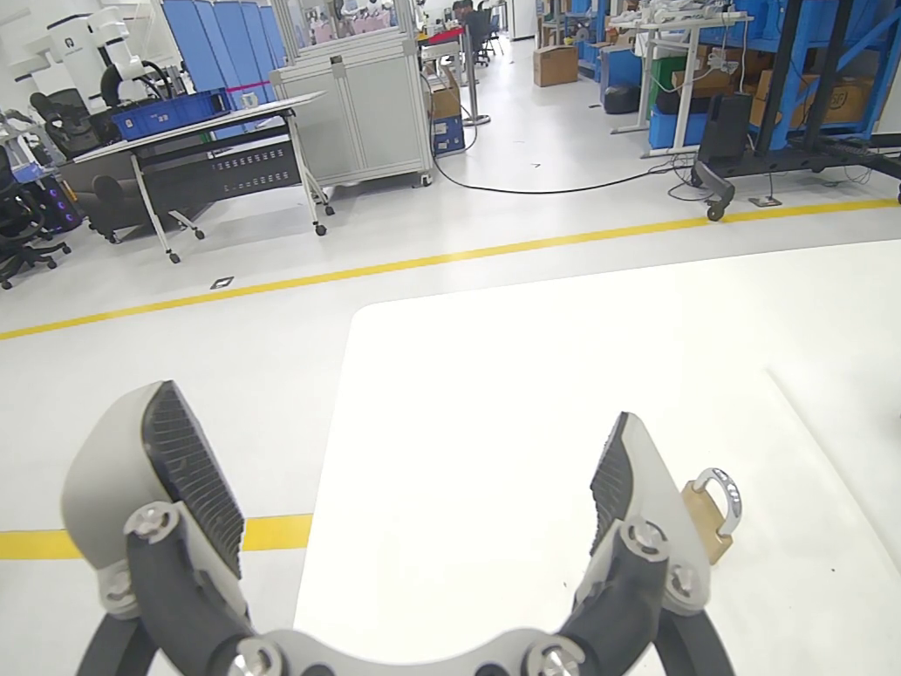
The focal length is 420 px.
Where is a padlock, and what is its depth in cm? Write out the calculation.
Location: (713, 526)
Edges: (700, 473), (731, 543)
Size in the image = √((731 − 700)² + (543 − 473)²) = 77 px
True size ≈ 4.4 cm
Depth = focal length × true size ÷ size in the image = 420 × 4.4 ÷ 77 = 24.0 cm
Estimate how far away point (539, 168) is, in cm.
288.8
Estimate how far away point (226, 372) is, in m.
1.789
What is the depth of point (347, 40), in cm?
254.3
